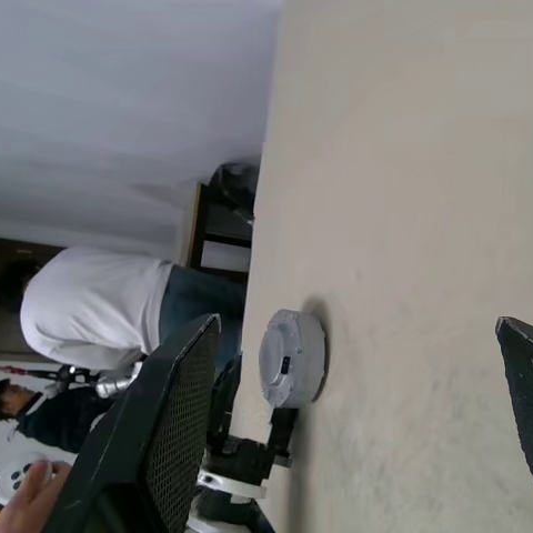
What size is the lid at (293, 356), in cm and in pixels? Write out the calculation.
Physical span: about 8.3 cm
Edge pixels: (293, 311), (293, 408)
Apparent span = 408 - 311 = 97 px
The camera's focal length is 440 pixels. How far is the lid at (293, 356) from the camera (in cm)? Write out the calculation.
Depth = focal length * physical span / apparent span = 440 * 8.3 / 97 = 37.6 cm
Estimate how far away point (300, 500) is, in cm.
36.3
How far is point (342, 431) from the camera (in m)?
0.32
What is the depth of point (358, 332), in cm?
32.4
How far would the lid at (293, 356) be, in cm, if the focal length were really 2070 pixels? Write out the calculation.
Depth = focal length * physical span / apparent span = 2070 * 8.3 / 97 = 177.1 cm
